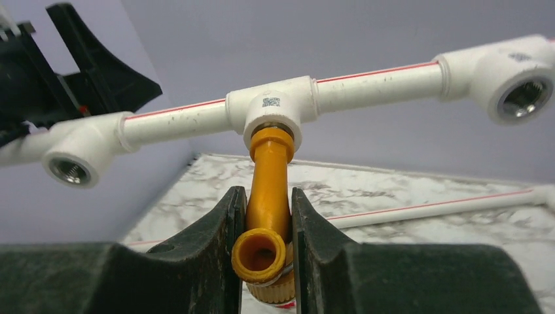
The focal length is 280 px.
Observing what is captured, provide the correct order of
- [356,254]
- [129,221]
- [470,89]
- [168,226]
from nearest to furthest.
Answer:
[356,254] < [470,89] < [168,226] < [129,221]

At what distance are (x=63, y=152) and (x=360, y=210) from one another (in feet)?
1.749

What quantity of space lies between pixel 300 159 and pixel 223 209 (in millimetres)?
683

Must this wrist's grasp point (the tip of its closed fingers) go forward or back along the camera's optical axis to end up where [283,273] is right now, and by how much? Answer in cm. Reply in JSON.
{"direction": "back", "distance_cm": 3.7}

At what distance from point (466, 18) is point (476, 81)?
0.369 metres

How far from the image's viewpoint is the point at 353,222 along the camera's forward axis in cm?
57.2

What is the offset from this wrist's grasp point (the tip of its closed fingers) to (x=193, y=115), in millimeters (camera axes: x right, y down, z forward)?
(-59, -51, 63)

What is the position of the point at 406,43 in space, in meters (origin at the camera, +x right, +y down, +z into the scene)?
(0.229, -0.207, 0.507)

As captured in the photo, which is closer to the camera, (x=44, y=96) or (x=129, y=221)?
(x=44, y=96)

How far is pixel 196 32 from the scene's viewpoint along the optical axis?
667mm

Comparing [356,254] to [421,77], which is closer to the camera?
[356,254]

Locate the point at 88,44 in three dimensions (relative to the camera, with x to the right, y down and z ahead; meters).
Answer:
(-0.166, -0.099, 0.244)

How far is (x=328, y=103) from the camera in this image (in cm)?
19.7

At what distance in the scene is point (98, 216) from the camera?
67.9 cm

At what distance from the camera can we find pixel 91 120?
0.713 feet

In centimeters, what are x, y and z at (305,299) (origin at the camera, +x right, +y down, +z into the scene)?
(0.7, 3.7, 7.4)

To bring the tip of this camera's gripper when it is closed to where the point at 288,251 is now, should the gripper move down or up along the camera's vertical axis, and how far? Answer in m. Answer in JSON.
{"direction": "down", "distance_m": 0.019}

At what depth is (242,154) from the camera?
864 mm

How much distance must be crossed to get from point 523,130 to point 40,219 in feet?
3.130

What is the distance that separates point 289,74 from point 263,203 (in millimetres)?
554

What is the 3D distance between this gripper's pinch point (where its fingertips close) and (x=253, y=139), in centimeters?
3.9

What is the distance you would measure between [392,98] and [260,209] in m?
0.130

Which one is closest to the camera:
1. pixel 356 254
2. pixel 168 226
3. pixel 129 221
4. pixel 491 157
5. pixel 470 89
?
pixel 356 254

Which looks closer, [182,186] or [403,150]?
[403,150]

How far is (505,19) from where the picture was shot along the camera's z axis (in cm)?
43.3

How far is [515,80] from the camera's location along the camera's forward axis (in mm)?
159

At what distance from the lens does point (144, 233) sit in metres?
0.676
